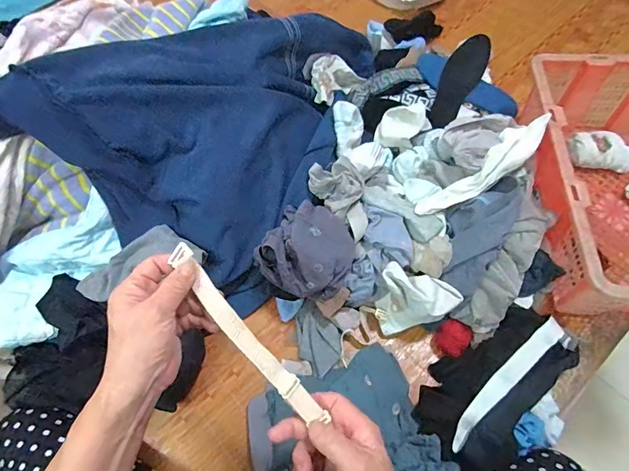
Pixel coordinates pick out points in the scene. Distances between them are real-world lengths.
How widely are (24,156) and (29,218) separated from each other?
0.105 meters

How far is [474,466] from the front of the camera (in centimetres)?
52.6

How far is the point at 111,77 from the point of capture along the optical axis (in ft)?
1.732

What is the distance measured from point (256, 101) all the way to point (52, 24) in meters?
0.316

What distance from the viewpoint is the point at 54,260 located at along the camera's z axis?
56.0 centimetres

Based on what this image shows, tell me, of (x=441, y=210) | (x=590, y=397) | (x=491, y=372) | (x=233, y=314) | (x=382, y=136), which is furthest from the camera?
(x=590, y=397)

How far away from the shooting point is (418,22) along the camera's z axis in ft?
3.038

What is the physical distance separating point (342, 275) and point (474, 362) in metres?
0.232

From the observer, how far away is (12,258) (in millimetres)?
564

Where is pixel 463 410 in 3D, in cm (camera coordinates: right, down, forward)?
(20.9, 24.5, 55.5)

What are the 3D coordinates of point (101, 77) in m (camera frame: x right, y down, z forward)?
(-0.290, -0.216, 0.520)

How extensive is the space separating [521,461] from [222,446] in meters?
0.412

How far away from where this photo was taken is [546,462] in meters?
0.525

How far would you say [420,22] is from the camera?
3.040 feet

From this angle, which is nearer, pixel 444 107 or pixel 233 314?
pixel 233 314

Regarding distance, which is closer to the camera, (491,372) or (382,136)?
(491,372)

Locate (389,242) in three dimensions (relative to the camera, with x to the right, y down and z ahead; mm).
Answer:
(114, 10, 602)

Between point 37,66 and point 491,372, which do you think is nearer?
point 37,66

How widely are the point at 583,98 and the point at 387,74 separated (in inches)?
14.46

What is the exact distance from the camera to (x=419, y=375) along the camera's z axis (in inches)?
24.15

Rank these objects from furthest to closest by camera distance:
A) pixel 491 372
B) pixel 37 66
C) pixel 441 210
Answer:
pixel 441 210
pixel 491 372
pixel 37 66

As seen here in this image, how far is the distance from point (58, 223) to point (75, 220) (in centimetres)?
3.3

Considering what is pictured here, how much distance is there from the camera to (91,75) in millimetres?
513
